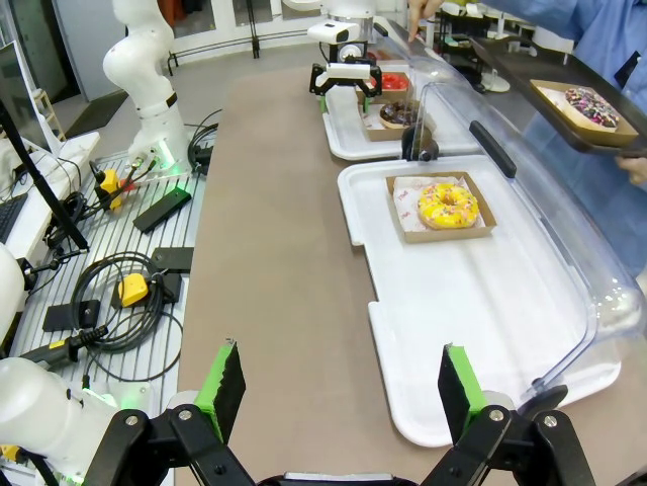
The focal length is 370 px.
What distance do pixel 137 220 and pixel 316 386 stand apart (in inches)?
25.32

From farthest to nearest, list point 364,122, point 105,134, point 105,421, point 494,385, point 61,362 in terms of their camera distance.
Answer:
point 105,134 > point 364,122 > point 61,362 > point 105,421 > point 494,385

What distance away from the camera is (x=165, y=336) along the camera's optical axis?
61.1 centimetres

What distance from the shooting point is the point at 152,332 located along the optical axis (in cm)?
61.7

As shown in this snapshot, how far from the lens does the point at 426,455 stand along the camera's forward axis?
0.329 meters

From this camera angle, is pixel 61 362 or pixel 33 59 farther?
pixel 33 59

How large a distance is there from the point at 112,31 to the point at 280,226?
413.4 centimetres

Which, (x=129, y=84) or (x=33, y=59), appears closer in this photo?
(x=129, y=84)

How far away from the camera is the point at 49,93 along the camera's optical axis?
3.366 m

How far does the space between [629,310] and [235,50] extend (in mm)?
4593

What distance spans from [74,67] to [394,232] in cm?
460.9

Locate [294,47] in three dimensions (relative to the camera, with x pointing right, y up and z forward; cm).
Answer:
(-35.0, 239.1, 383.7)

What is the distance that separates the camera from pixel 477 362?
0.388 m

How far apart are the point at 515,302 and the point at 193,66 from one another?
4382 mm

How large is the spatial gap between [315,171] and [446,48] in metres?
2.943

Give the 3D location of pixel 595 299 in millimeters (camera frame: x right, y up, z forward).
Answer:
(207, -36, 224)

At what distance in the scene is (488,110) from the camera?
1.348ft

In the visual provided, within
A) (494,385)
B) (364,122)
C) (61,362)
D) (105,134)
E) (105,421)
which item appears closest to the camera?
(494,385)

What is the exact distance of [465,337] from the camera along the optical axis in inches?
16.18

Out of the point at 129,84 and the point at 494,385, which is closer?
the point at 494,385

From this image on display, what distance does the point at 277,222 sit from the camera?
57.4cm

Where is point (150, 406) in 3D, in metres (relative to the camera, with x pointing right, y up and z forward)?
(-0.286, -0.254, 0.518)

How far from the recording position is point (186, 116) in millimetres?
2771
